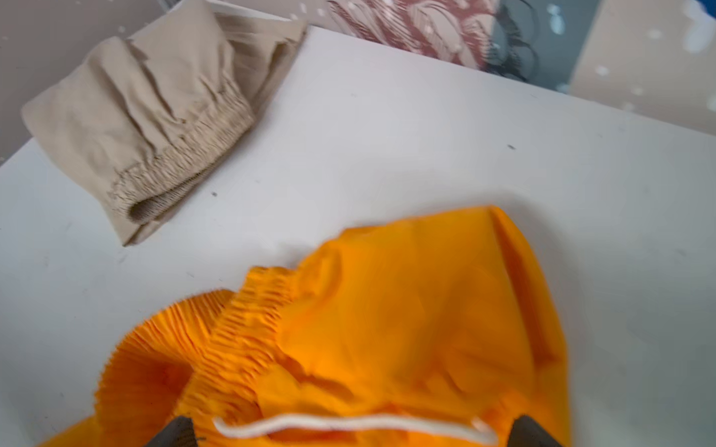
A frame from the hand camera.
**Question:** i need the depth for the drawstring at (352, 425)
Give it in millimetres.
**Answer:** 178 millimetres or so.

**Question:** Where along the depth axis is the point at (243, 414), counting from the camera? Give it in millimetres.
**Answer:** 192 millimetres from the camera.

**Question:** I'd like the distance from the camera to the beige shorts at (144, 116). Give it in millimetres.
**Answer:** That's 355 millimetres.

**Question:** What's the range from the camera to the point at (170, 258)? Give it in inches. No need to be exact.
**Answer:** 13 inches, roughly.

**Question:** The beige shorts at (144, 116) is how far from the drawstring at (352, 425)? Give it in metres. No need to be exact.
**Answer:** Somewhere around 0.35 metres.

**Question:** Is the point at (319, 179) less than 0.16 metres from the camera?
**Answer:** nope

